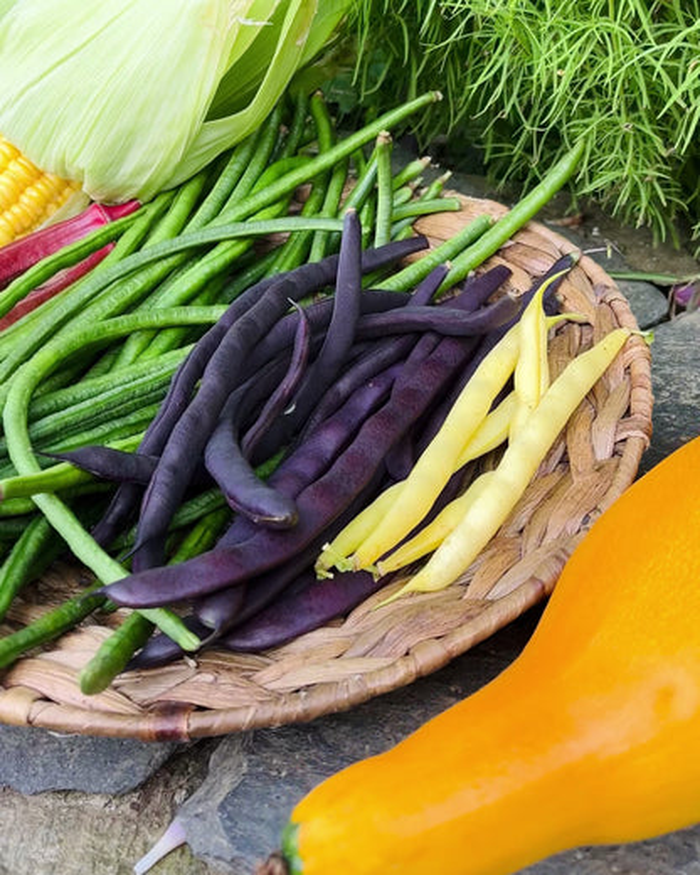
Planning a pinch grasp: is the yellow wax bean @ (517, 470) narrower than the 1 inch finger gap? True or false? true
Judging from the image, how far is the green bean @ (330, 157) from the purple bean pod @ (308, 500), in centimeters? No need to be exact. 22 centimeters or so.
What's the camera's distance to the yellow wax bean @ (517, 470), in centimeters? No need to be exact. Approximately 53 centimeters.
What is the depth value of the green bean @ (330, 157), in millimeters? It's about 665 millimeters away.
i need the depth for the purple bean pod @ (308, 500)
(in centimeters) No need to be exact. Somewhere near 51 centimeters.
